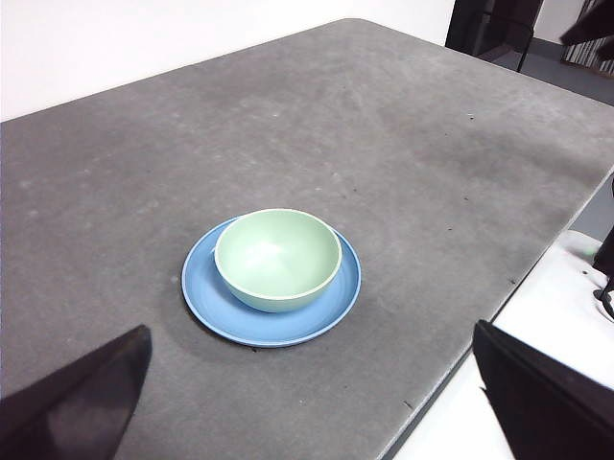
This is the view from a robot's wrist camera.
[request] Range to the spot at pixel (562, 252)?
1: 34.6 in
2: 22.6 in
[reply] 2
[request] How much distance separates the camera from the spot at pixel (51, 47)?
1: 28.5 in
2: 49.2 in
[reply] 1
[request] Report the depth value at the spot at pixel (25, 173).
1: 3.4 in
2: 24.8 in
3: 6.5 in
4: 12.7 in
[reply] 2
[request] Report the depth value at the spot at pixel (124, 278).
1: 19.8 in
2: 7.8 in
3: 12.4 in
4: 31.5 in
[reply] 1
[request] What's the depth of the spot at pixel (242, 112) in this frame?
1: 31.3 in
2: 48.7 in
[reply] 1
